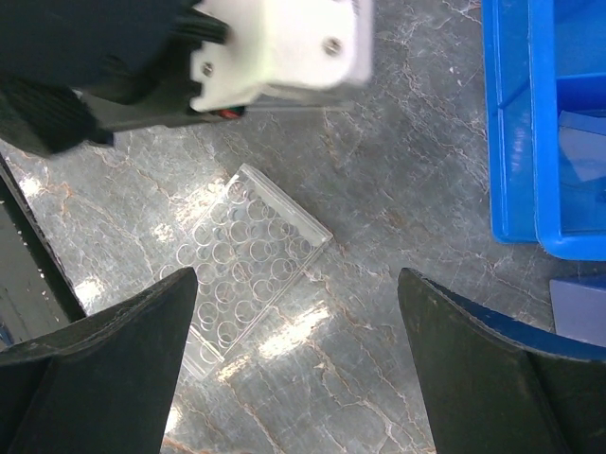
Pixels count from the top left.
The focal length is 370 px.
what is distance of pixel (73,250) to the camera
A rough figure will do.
12 inches
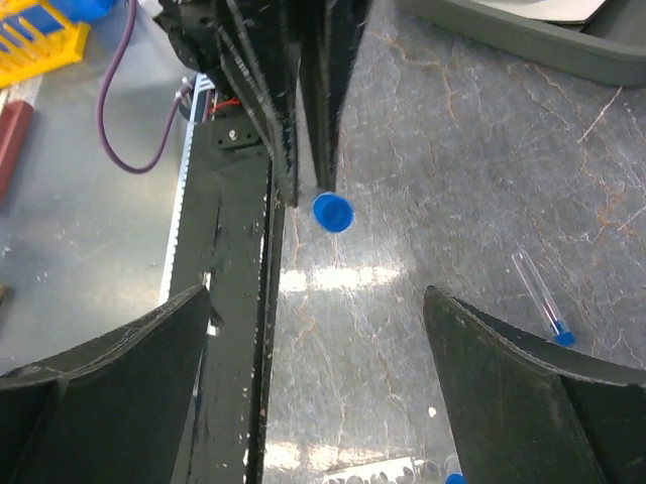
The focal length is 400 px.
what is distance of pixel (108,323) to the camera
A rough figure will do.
18 inches
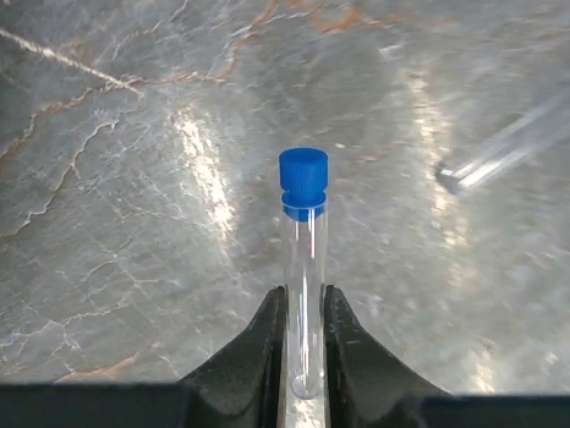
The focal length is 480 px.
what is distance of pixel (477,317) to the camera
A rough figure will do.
8 inches
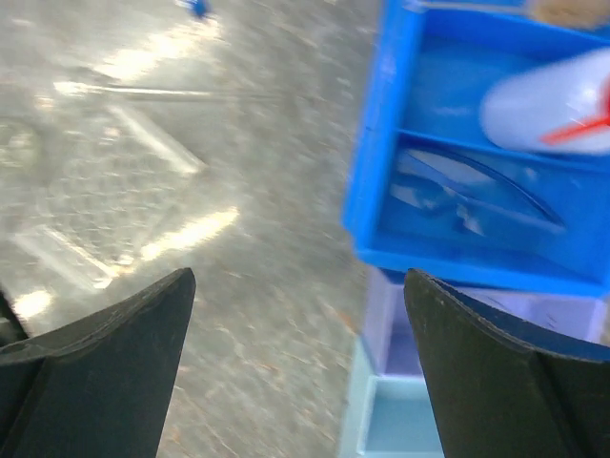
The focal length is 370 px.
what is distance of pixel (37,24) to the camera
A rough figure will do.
11 inches
